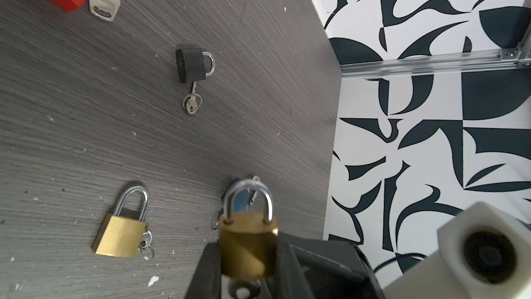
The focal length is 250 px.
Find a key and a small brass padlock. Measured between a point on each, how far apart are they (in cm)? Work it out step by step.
Key: pixel (192, 102), depth ≈ 27.1 cm
Small brass padlock: pixel (248, 231), depth ≈ 8.6 cm
Gap in the image plane ≈ 7.7 cm
Depth gap = 27.1 − 8.6 = 18.5 cm
Straight-line distance = √(gap in the image plane² + depth gap²) = √(7.7² + 18.5²) = 20.0 cm
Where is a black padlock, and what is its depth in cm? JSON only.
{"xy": [191, 69], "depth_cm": 25.7}
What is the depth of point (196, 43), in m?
0.278
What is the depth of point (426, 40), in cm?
66.1
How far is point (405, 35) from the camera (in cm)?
66.1
